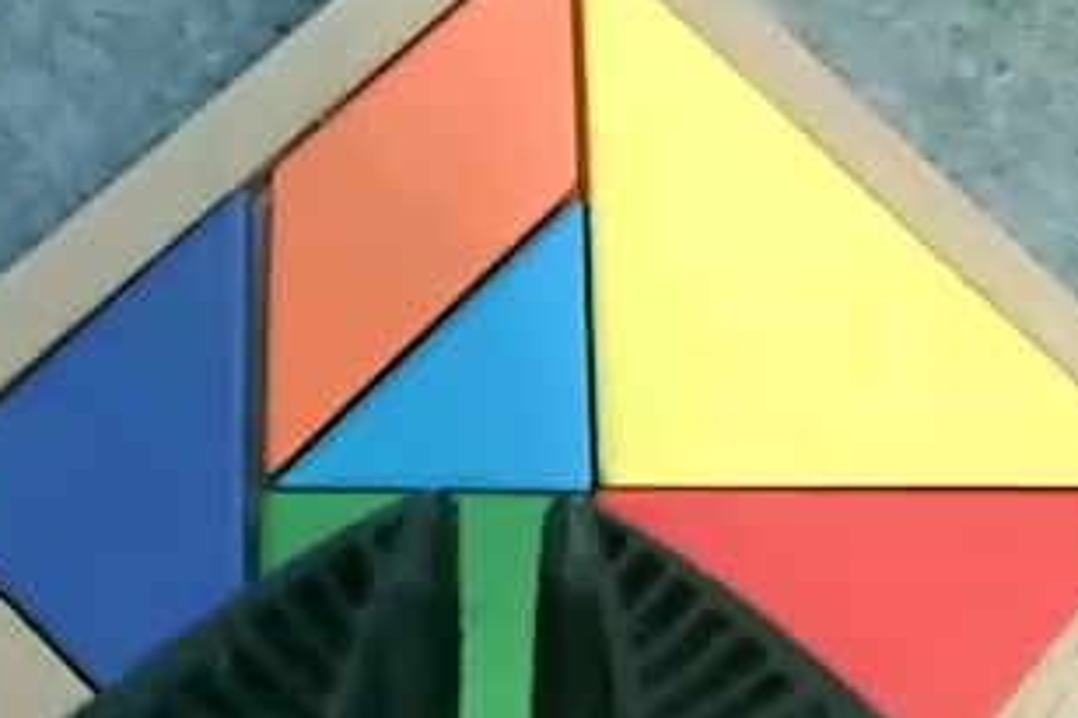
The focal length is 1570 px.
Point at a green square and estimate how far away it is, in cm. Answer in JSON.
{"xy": [491, 632], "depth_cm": 16.7}
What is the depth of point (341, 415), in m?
0.173
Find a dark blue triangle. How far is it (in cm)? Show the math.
Pixel: (113, 478)
Endpoints: (71, 336), (247, 536)
Apparent size = sqrt((247 - 71)^2 + (536 - 336)^2) = 266 px
True size: about 2.9 cm
Depth = focal length * true size / apparent size = 1570 * 2.9 / 266 = 17.1 cm
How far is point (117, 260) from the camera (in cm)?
17.5
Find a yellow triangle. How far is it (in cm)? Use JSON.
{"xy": [782, 281], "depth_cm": 18.6}
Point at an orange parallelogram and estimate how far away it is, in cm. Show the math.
Pixel: (428, 159)
Endpoints: (337, 110), (487, 272)
Apparent size = sqrt((487 - 337)^2 + (272 - 110)^2) = 221 px
True size: about 2.6 cm
Depth = focal length * true size / apparent size = 1570 * 2.6 / 221 = 18.5 cm
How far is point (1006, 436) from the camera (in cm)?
18.5
